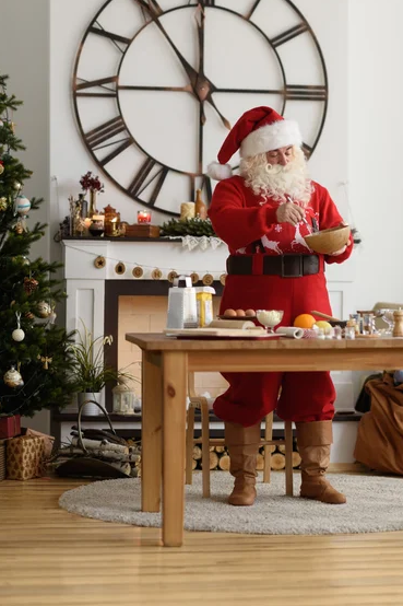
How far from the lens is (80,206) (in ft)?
17.4

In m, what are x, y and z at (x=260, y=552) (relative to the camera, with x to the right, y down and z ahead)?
(0.18, 0.76, 2.96)

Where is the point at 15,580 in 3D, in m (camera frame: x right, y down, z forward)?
(-0.50, 0.74, 2.61)

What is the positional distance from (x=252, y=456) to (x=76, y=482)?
1.08m

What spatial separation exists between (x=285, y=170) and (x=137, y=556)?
1.60 m

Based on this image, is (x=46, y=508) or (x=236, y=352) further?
(x=46, y=508)

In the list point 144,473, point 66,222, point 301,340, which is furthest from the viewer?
point 66,222

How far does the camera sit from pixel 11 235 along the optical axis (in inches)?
186

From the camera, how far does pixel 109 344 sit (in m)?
5.29

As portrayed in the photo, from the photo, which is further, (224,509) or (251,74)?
(251,74)

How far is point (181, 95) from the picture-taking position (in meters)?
5.57

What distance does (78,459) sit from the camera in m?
4.48

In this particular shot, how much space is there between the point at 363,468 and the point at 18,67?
9.95ft

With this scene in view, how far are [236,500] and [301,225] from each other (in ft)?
3.50

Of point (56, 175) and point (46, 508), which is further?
point (56, 175)

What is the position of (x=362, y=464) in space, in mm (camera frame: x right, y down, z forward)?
(864, 867, 5231)

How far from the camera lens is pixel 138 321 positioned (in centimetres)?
560

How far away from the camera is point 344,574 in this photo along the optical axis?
8.85ft

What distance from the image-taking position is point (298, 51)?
5.64m

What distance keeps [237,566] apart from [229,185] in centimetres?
152

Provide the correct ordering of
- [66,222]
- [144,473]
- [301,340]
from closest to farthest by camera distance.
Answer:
[301,340] < [144,473] < [66,222]

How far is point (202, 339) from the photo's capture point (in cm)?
307

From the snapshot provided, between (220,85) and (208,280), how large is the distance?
1.16 m
